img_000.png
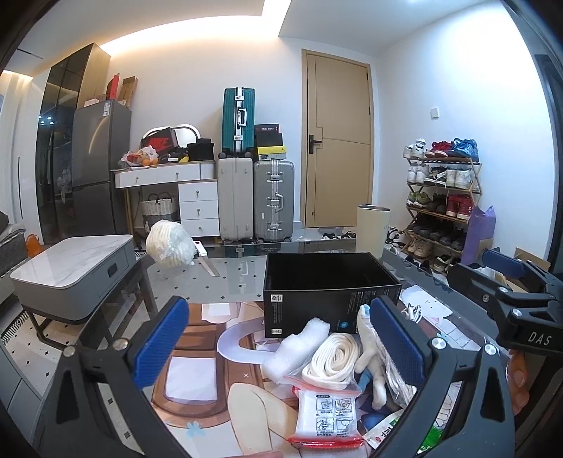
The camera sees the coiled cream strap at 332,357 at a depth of 0.20 m.
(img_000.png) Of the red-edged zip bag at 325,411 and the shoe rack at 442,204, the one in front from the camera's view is the red-edged zip bag.
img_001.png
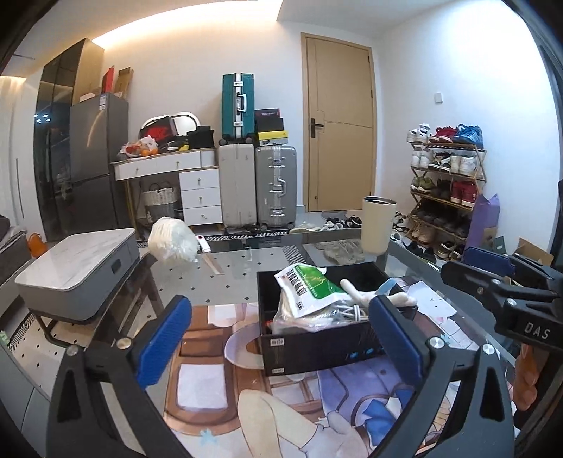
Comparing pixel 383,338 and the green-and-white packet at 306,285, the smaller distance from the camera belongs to pixel 383,338.
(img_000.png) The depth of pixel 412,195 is 1.58 m.
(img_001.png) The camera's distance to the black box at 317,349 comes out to 0.19 m.
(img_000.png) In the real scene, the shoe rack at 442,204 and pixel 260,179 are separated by 1.49 m, point to point.
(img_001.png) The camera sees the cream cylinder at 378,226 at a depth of 0.45 m.
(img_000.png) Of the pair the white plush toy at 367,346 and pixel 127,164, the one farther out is pixel 127,164.
